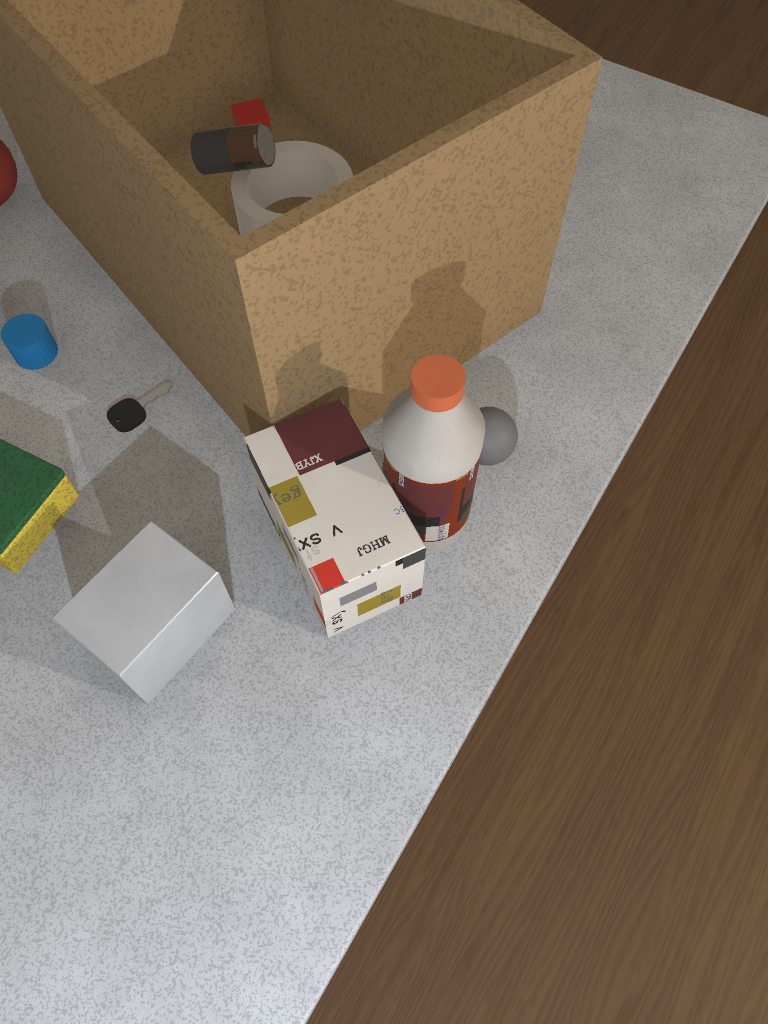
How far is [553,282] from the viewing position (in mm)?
690

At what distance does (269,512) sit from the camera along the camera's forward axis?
22.47 inches

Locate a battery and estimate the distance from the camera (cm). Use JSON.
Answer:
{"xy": [233, 149], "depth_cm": 65.1}

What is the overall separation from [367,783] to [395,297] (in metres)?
0.305

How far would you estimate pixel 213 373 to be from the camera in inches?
23.02

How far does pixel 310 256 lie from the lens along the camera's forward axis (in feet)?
1.440

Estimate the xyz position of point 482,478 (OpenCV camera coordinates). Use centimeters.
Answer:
(7.3, -2.5, 60.0)

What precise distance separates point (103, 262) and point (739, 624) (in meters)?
1.009

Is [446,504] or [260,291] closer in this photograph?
[260,291]

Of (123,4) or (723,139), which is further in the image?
(723,139)

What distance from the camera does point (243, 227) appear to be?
681mm

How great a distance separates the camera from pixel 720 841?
1075mm

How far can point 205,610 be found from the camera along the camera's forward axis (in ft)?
1.681

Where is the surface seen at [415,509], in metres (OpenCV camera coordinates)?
(0.020, -0.002, 0.520)

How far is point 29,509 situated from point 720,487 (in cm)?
110.9

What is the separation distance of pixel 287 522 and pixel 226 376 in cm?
12.7

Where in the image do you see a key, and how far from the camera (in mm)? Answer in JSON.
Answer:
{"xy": [133, 410], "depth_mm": 625}

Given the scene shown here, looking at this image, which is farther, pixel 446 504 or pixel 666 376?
pixel 666 376

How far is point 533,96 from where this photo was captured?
46.4 cm
